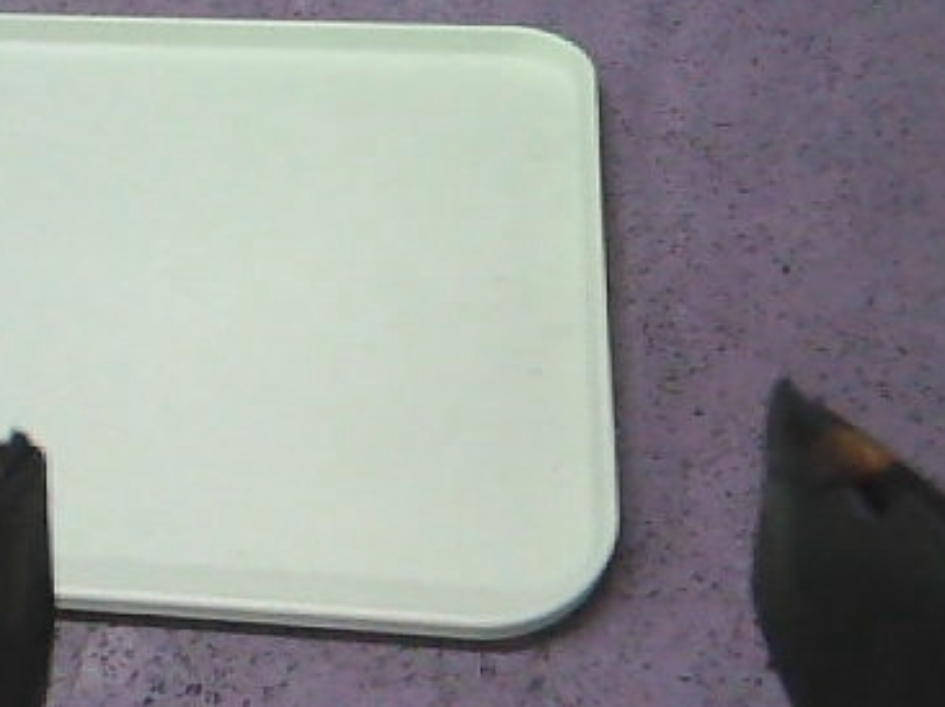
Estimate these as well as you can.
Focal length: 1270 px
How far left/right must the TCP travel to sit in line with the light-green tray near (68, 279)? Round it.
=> left 0.10 meters
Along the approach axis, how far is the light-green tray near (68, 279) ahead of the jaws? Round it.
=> 0.27 meters
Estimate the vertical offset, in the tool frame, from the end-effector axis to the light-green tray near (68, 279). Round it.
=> down 0.10 meters
